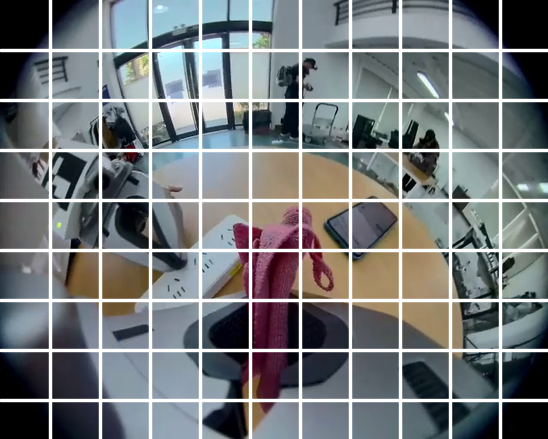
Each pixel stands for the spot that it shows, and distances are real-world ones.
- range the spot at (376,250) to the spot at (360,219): 0.06 m
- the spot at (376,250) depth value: 0.18 m
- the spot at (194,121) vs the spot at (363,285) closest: The spot at (363,285)
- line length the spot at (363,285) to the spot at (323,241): 0.09 m
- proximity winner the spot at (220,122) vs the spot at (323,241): The spot at (323,241)
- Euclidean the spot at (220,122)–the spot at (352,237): 3.93 m
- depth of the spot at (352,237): 0.18 m
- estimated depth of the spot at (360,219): 0.20 m
